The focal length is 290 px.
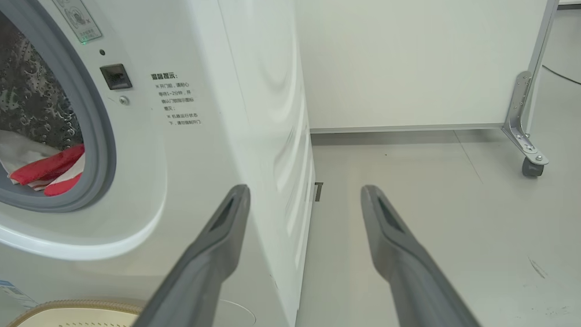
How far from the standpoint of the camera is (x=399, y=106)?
863mm

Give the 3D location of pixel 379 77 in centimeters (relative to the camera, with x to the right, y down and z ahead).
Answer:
(25.1, -24.4, 82.6)

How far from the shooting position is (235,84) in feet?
0.906

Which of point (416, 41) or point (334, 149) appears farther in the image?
point (334, 149)

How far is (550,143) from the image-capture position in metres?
0.862

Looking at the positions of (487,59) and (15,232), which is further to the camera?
(487,59)

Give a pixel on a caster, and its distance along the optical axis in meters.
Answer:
(531,164), 0.726 meters

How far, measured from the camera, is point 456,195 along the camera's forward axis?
73.6 cm

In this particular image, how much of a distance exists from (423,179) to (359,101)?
0.296 m

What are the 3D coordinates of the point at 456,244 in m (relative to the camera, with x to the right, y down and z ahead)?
(0.370, 0.179, 0.613)

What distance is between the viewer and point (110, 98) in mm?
271

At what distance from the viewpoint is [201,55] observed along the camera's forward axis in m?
0.222

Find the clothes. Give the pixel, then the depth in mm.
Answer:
[46, 167], 402 mm

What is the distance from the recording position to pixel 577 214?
62.7cm

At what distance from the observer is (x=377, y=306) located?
0.519 metres

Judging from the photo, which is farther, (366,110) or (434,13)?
(366,110)

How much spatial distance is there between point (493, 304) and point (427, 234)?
0.191m

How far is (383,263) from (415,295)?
2.0 centimetres

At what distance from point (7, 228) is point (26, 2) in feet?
1.214
